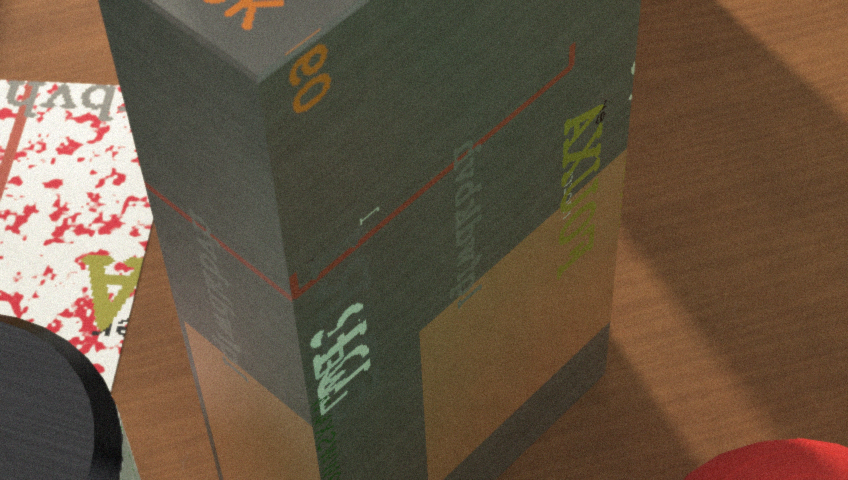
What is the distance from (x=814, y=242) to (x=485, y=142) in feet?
0.578

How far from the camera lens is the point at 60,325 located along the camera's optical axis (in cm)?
45.3

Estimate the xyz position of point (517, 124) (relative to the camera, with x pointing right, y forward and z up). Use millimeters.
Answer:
(18, 322, 22)

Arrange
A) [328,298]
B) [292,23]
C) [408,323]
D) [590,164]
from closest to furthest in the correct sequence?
[292,23], [328,298], [408,323], [590,164]

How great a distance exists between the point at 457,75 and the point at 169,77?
52mm

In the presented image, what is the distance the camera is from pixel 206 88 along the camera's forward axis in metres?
0.265

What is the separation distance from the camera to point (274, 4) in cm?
26.0

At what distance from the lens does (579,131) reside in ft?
1.130

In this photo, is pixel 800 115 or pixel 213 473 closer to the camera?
pixel 213 473

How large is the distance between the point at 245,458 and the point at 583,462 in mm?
95

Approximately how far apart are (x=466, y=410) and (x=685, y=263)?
0.346ft

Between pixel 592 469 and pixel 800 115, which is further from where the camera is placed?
pixel 800 115

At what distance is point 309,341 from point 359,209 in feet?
0.094

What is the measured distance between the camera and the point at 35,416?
0.953 feet

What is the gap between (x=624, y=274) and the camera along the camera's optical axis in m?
0.458

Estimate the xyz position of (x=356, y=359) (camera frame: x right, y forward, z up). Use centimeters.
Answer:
(-1.3, 32.5, -2.3)

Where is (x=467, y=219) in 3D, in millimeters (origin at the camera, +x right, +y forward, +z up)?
(8, 328, 4)

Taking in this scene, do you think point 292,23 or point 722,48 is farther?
point 722,48

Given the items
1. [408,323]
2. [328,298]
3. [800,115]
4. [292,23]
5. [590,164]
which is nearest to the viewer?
[292,23]

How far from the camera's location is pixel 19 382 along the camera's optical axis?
0.295 metres

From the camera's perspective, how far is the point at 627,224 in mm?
469

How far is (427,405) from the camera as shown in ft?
1.189

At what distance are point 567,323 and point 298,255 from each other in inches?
4.93
